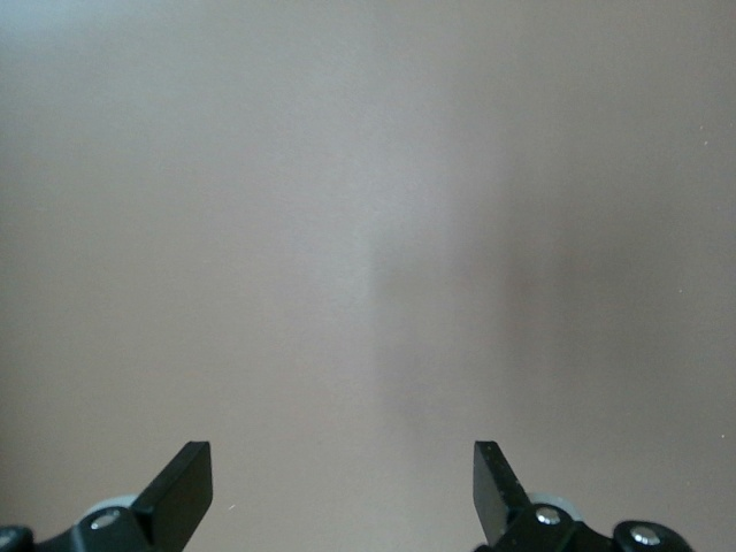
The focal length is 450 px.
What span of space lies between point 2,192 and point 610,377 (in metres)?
0.48

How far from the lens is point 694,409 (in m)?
0.30

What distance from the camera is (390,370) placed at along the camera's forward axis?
0.33m

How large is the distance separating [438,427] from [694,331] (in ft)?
0.60

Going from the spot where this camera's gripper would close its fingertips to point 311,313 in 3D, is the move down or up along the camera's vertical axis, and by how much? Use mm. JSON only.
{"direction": "up", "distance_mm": 38}

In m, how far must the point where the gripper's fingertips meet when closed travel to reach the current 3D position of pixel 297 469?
0.21

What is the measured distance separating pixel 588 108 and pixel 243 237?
0.25 m

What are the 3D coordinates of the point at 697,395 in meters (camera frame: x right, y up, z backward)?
(0.217, -0.076, -0.295)

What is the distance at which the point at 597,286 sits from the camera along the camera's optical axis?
296mm

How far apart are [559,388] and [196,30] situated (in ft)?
1.18

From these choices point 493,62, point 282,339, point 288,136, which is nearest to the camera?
point 493,62

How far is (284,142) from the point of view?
316 millimetres

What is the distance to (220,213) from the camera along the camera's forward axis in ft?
1.09

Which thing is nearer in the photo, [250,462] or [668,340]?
[668,340]

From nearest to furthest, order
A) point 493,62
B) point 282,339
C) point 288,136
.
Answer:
point 493,62 → point 288,136 → point 282,339

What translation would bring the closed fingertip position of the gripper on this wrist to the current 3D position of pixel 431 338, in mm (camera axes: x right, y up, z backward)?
(53, 21, -154)

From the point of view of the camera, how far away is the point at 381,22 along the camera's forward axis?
0.30 m

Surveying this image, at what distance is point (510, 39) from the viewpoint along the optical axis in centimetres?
28.5

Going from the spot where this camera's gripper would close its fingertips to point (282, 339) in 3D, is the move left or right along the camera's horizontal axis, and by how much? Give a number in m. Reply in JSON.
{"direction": "left", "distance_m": 0.057}

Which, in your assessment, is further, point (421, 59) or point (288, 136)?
point (288, 136)

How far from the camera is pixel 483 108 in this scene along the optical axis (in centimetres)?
29.2

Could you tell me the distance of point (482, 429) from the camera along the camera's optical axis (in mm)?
321

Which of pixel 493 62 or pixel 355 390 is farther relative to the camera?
pixel 355 390

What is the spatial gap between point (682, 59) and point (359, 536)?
399mm

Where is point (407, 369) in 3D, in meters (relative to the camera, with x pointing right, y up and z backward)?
(0.026, -0.064, -0.324)

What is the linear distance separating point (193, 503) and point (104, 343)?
278mm

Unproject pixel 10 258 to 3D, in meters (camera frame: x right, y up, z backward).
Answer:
(-0.297, 0.019, -0.363)
